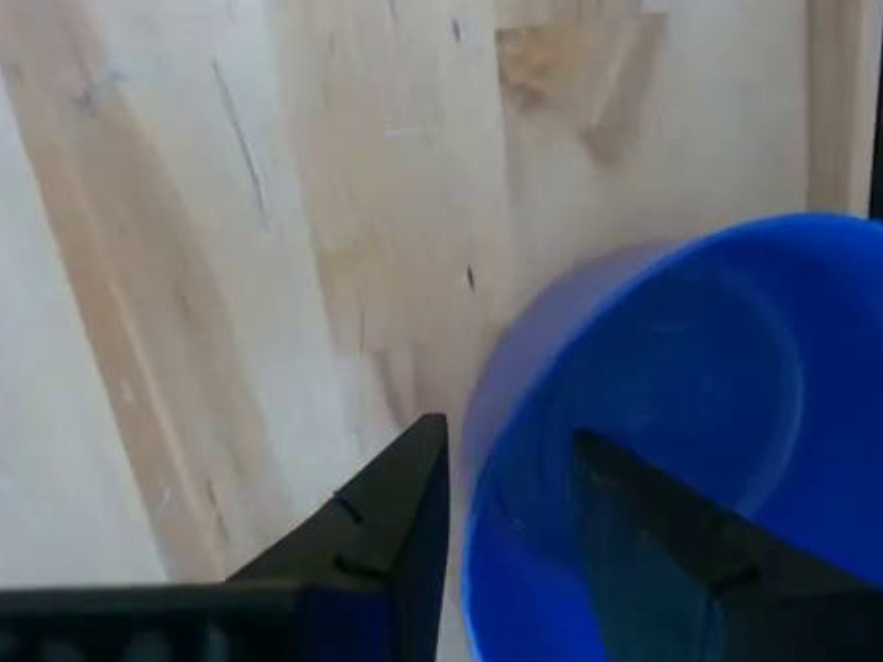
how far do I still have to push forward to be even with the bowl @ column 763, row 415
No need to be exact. around 2 inches
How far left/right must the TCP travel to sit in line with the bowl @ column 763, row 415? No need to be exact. 3 inches right
